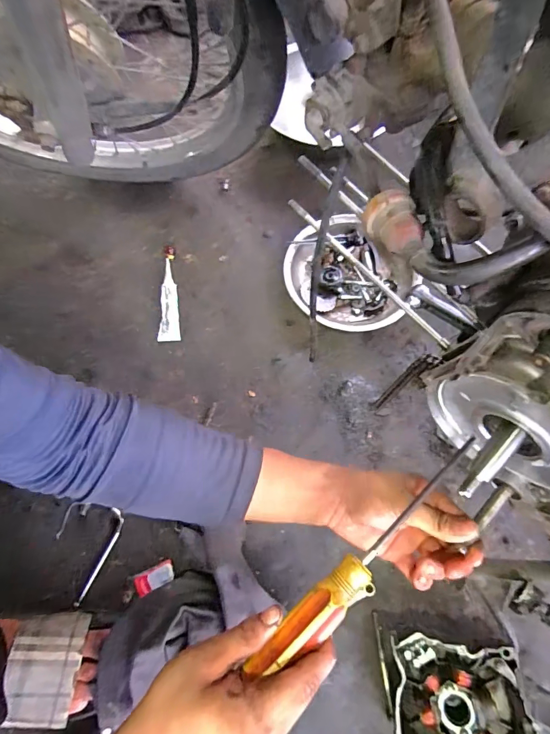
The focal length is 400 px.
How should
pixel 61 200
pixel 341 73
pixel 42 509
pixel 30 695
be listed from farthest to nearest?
pixel 61 200 > pixel 42 509 > pixel 30 695 > pixel 341 73

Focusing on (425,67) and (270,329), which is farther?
(270,329)

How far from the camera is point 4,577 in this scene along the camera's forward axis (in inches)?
20.67

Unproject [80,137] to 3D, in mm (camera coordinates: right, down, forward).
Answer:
(-229, -270, 468)

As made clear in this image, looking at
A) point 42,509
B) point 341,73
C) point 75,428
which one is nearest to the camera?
point 341,73

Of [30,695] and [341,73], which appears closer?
[341,73]

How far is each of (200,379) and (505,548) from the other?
0.485m

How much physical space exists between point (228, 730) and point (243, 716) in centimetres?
1.3

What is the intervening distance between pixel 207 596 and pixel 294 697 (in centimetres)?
23.8

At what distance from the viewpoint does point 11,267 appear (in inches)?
26.34

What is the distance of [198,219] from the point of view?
0.713 m

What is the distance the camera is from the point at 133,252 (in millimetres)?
690

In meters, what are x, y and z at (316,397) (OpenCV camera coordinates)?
(0.063, 0.046, 0.602)

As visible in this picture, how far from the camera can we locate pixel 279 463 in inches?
14.56

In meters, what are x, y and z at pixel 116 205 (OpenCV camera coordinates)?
(-0.281, -0.287, 0.704)

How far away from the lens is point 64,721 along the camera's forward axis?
1.448ft

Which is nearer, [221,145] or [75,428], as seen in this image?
[75,428]

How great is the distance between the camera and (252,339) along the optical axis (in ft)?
2.090

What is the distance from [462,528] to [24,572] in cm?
54.4

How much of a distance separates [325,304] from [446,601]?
44.8cm

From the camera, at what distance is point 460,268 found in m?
0.186

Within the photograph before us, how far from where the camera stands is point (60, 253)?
26.93 inches

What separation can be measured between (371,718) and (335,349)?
1.564 feet
